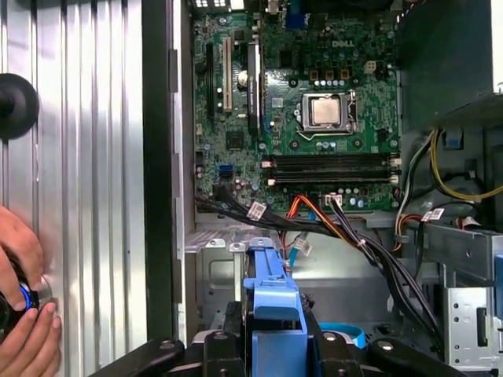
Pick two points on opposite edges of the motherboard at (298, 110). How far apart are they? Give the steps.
Actual span: about 24.3 cm
Opposite edges: (195, 112), (397, 110)
Span in pixels = sqrt((397 - 195)^2 + (112 - 110)^2) = 202 px
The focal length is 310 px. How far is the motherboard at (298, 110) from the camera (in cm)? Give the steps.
Distance = focal length * actual span / span in pixels = 310 * 24.3 / 202 = 37.3 cm
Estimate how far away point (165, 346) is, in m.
0.10
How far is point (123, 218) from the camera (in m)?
0.40
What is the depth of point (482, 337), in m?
0.22
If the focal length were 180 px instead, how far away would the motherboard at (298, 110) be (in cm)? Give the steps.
Distance = focal length * actual span / span in pixels = 180 * 24.3 / 202 = 21.7 cm
